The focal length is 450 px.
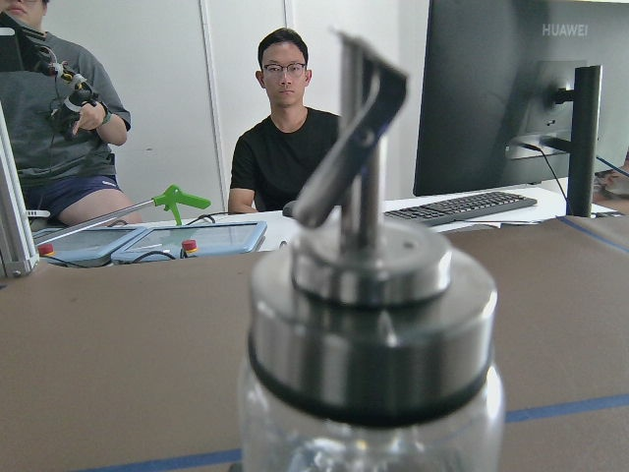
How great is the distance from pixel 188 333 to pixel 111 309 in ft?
0.402

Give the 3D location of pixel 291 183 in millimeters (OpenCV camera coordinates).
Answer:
(-89, -188, 1669)

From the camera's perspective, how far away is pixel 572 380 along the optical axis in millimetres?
333

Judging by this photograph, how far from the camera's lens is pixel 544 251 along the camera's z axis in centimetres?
59.6

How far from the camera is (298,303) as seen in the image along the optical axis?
176 millimetres

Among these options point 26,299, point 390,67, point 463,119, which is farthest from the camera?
point 463,119

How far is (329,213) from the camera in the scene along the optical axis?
170mm

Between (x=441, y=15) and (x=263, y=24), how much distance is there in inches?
74.54

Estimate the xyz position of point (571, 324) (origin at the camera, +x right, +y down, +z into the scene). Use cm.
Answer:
(23.2, 8.1, 41.1)

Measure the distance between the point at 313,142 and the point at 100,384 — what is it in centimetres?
140.1

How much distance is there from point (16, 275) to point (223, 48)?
79.80 inches

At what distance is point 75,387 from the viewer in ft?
1.190

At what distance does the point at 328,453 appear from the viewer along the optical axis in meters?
0.169

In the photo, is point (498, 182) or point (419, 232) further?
point (498, 182)

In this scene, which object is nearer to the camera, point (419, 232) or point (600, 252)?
point (419, 232)

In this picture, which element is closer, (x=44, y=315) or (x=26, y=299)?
(x=44, y=315)

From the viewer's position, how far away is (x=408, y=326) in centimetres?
17.1

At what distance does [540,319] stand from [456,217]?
71.9cm

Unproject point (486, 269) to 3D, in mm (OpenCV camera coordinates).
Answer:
(205, 42, 543)

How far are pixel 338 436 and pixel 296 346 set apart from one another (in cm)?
3.7

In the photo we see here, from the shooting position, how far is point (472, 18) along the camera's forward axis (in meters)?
0.702

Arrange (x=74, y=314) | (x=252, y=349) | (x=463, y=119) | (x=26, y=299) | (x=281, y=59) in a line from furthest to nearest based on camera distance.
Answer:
1. (x=281, y=59)
2. (x=463, y=119)
3. (x=26, y=299)
4. (x=74, y=314)
5. (x=252, y=349)

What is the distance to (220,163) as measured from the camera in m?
2.503
